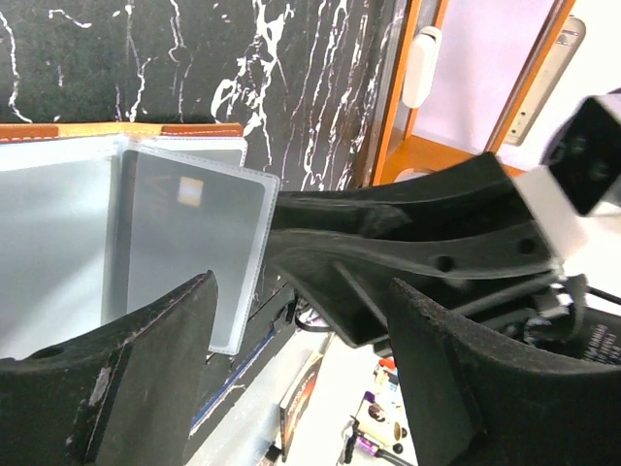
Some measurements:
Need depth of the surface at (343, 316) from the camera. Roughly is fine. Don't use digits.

nineteen centimetres

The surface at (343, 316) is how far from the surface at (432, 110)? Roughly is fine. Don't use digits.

fifty-eight centimetres

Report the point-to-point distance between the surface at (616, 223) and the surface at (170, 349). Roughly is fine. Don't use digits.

nineteen centimetres

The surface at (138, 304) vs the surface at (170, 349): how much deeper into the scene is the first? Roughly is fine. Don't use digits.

seven centimetres

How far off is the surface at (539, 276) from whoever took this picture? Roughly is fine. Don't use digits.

fifteen centimetres

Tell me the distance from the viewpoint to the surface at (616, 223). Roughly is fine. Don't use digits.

sixteen centimetres

